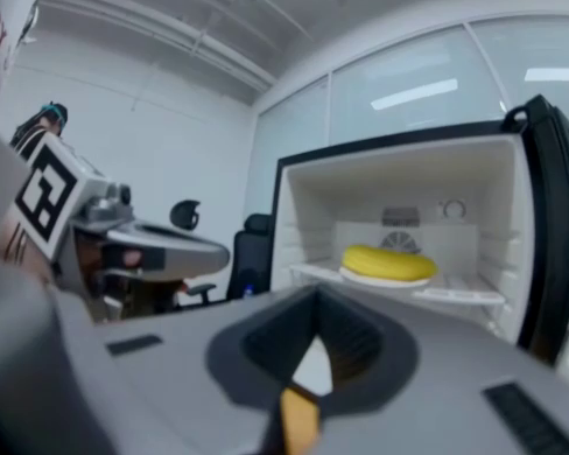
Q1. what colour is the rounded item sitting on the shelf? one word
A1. Yellow

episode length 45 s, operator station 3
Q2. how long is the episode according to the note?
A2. The episode is 45 s long.

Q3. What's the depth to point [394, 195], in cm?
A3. 34.9 centimeters

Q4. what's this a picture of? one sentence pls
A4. It's a wide-angle view from a gripper facing an open fridge with one item on its shelf, in a white-walled room.

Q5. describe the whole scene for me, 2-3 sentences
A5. A grey gripper fills the foreground, with an open, mostly empty fridge on the right holding a rounded yellow item on a white base. On the left there's another gripper-like device with a black and white square marker, and part of a person behind it. The room has white walls, frosted glass panels and a dark office chair at the back.

